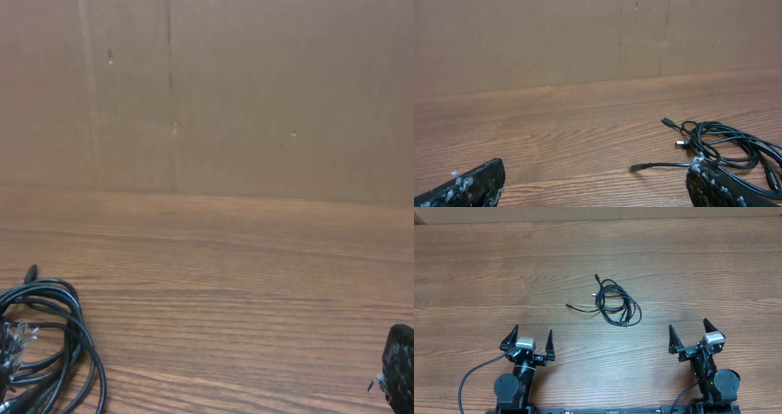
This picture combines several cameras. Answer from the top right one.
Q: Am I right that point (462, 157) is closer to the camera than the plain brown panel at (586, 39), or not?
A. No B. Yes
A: B.
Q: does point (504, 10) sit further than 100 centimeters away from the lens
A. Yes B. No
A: B.
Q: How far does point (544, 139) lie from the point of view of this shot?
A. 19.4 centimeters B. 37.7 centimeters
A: B.
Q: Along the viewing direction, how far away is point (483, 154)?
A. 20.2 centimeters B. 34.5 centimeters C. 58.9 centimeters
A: B.
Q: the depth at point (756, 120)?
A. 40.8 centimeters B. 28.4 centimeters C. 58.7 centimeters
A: A.
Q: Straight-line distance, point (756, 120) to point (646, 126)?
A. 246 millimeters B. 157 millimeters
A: A.
